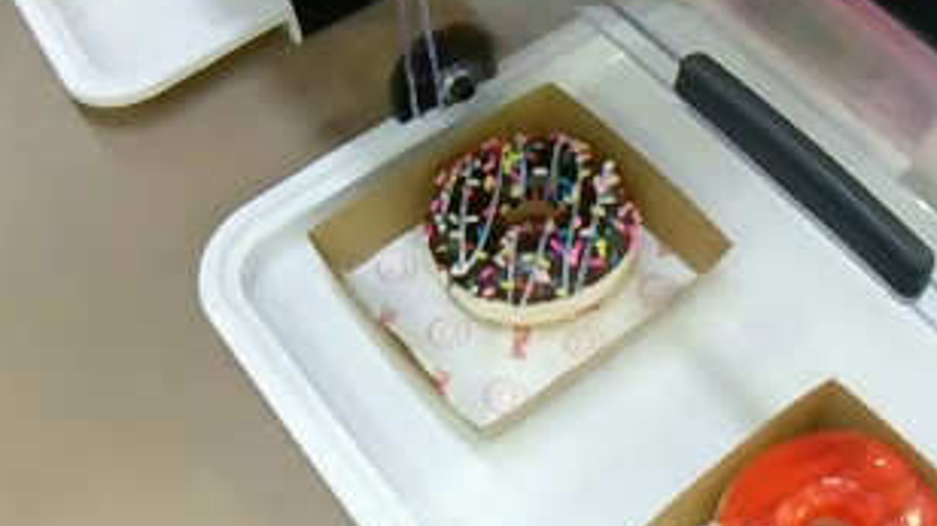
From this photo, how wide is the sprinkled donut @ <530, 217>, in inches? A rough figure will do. 3
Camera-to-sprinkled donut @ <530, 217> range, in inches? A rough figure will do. 19
